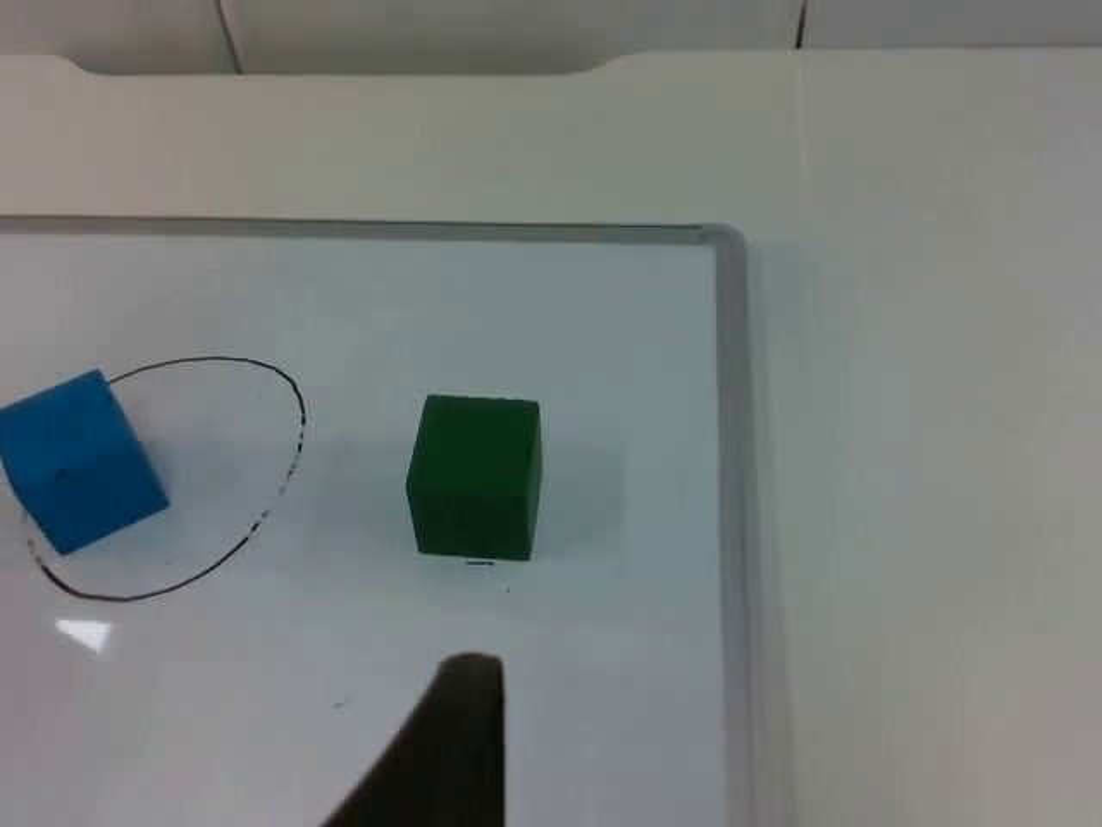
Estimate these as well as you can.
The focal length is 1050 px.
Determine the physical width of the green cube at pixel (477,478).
0.052 m
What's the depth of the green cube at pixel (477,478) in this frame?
0.412 m
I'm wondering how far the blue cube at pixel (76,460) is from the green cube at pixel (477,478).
0.165 m
